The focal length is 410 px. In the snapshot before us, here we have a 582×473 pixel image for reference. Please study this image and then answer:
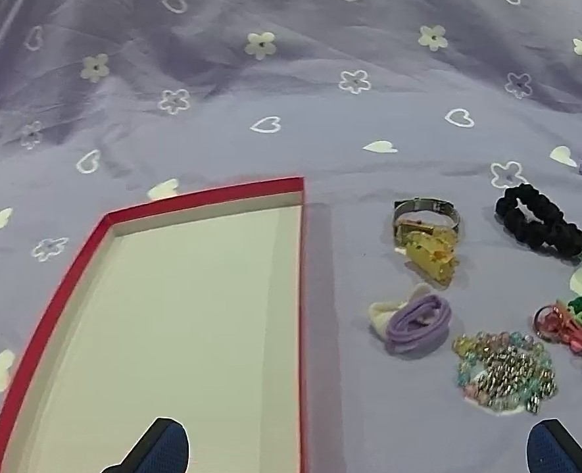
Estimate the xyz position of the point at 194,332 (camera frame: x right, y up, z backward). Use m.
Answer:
(-0.069, -0.065, -0.275)

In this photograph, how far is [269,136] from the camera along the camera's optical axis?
47.0cm

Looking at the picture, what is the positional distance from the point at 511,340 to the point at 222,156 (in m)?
0.358

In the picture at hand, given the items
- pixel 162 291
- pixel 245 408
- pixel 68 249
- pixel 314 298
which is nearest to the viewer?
pixel 245 408

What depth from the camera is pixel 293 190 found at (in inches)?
14.82

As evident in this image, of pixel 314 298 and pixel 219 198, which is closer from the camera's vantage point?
pixel 314 298

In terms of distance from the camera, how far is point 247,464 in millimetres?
187

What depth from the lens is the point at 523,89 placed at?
50.7 cm

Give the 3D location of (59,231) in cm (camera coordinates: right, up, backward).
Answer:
(-26.1, 1.6, -40.5)

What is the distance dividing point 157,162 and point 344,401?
375 millimetres

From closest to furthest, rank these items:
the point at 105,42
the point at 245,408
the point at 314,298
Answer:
the point at 245,408 → the point at 314,298 → the point at 105,42

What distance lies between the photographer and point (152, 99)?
522 mm

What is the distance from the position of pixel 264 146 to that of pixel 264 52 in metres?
0.170

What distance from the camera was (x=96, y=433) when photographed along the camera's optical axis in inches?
8.55

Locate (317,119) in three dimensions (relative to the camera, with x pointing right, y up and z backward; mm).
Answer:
(29, 144, -486)

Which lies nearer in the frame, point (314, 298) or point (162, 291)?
point (314, 298)

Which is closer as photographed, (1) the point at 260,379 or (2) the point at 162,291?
(1) the point at 260,379

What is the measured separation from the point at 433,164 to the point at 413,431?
290 mm

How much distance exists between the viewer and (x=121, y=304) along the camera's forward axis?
1.034 ft

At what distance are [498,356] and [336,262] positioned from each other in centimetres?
14.0

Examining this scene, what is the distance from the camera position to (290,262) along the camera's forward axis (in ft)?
1.043

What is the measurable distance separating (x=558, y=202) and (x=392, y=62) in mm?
311

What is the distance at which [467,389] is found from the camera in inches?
8.03
